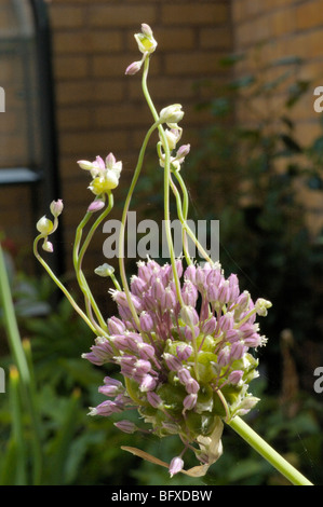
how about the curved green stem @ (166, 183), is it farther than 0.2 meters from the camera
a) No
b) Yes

b

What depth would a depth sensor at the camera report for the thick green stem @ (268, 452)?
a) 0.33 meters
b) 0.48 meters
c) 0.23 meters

b

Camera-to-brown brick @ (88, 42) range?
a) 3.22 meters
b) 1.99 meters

a

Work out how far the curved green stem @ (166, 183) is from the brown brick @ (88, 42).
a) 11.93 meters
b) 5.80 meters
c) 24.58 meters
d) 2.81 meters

d

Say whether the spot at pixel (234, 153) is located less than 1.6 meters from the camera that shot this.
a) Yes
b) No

b

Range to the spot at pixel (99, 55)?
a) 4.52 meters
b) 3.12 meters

b

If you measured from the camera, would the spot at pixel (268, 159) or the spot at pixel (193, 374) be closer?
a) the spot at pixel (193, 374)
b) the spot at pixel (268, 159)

a

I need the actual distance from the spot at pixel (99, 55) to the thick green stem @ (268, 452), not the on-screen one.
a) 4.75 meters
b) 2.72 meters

b

